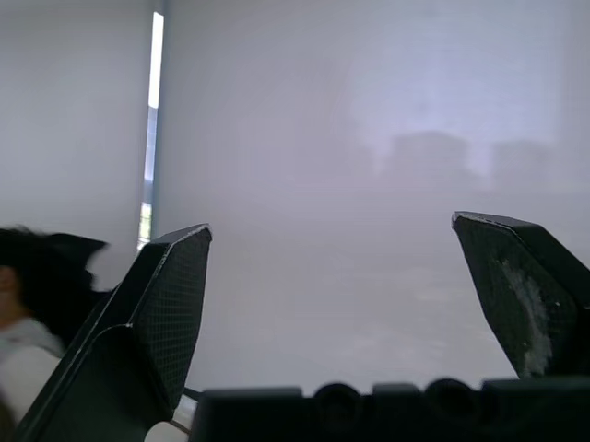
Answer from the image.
If you measured straight from the point at (75, 256) to the point at (148, 231) with a ruler, what would you get?
I'd say 19.8 cm.
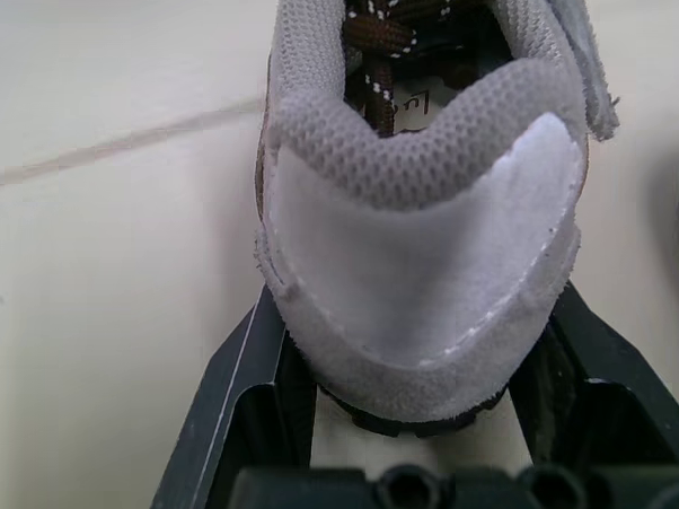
If you measured straight from the point at (663, 218) to the point at (451, 380) with a ruler, what would you get?
I'd say 9.1 cm.
